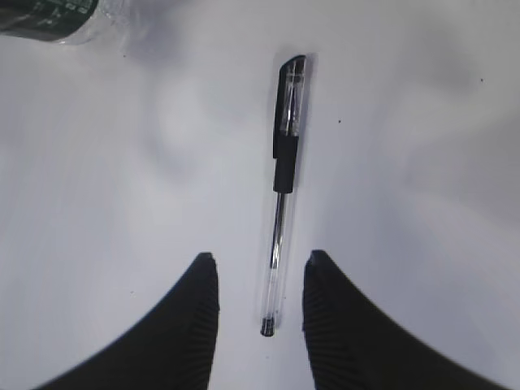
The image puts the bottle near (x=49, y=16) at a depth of 169mm.
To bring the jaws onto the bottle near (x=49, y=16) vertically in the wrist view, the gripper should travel 66mm up.
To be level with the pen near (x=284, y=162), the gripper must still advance 86mm.
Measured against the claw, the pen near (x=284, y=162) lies right.
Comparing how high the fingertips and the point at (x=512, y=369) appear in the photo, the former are higher.
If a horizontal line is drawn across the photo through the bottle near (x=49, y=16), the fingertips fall below it.
